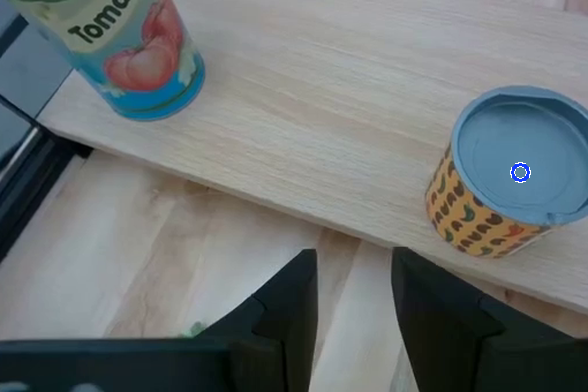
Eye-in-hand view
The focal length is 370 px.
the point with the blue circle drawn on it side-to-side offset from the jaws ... 3.0 in to the right
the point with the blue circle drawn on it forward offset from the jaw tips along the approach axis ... 2.2 in
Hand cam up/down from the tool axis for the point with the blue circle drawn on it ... Up
